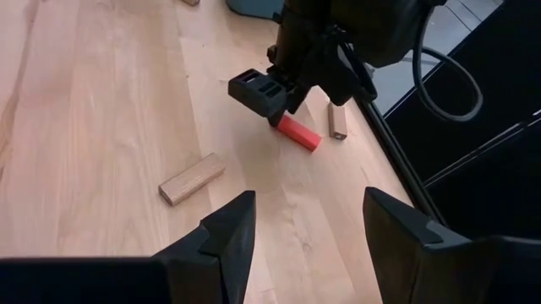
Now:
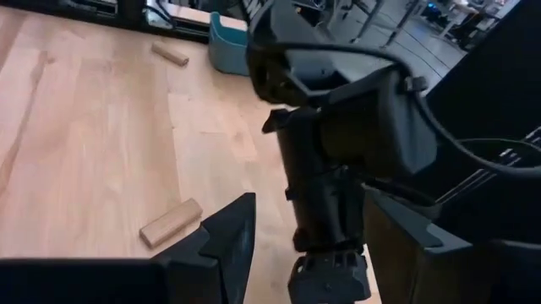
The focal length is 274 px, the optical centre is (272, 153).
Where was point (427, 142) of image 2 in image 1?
moved
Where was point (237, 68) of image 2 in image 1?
[254, 9]
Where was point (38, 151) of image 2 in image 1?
[41, 100]
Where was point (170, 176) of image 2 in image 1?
[188, 129]
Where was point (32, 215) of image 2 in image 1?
[41, 170]
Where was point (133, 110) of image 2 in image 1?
[143, 55]
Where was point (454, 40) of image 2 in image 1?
out of view
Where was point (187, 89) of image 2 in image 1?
[200, 33]
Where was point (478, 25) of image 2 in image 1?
out of view
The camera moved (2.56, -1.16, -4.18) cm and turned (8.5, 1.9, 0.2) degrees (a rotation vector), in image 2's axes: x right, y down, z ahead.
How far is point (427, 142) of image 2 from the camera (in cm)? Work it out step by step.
In image 1: it moved, so can't triangulate
Depth by eye: about 19.2 cm
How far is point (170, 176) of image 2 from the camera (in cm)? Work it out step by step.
In image 1: (188, 129)
Lens distortion: small
With the camera's turn undone = (188, 129) rotated by (-8.5, -1.9, -0.2) degrees = (178, 170)
Shift in x = 178 - 170 = 8 px, too small to triangulate
Depth by eye: about 39.2 cm
